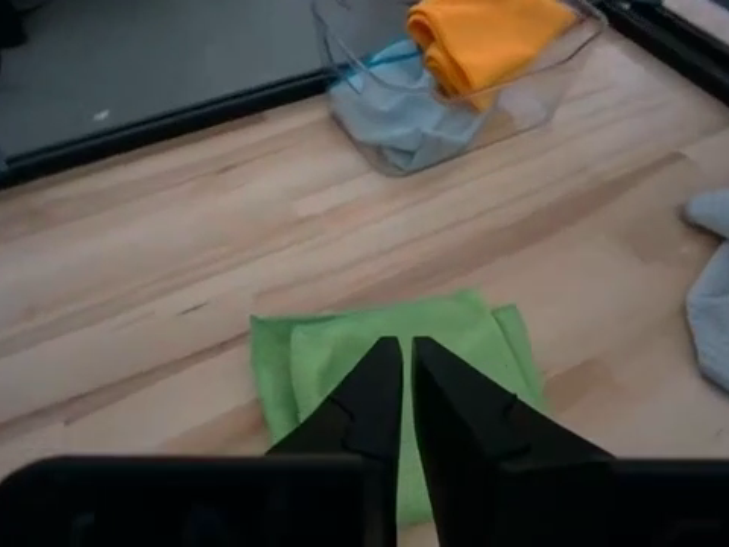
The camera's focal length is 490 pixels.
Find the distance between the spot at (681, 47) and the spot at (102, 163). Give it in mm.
It comes to 694 mm.
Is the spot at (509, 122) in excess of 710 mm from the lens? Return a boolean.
False
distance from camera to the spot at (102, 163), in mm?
477 mm.
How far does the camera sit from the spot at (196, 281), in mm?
It's about 405 mm away.
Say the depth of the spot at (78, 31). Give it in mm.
Approximately 1912 mm.
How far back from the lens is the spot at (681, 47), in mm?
I'd say 618 mm.
